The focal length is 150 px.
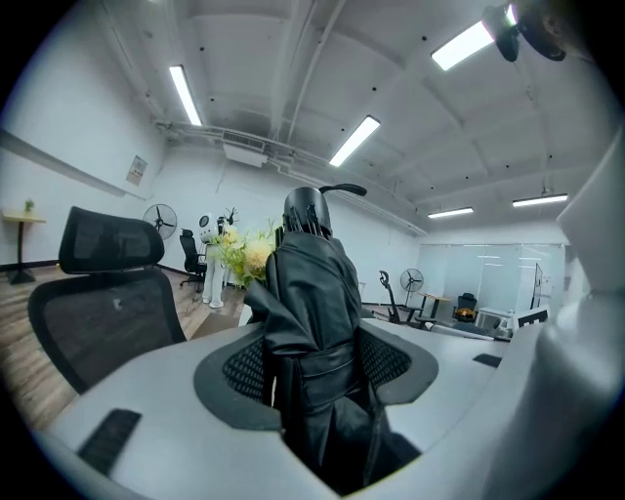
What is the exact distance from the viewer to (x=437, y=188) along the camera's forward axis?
3164 mm

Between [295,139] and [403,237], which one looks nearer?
[295,139]

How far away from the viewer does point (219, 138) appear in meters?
2.216

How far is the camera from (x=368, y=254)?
392.2 centimetres

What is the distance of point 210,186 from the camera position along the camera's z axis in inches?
108.58

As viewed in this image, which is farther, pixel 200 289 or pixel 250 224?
pixel 250 224

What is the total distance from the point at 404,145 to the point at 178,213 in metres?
4.976

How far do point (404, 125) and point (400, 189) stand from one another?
2.262 m

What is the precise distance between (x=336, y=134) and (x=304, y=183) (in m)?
1.329

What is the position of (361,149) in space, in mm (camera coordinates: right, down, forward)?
(1052, -2170, 2783)

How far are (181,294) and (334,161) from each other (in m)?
3.345

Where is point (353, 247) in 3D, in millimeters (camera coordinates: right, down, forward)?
(1030, -48, 3772)

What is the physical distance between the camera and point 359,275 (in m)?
3.810

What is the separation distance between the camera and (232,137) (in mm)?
2178

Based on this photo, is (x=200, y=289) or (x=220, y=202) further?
(x=220, y=202)

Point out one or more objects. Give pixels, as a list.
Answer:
- folded umbrella [310, 284]

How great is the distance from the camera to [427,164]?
8.380 ft

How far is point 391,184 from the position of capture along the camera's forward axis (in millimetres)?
3734
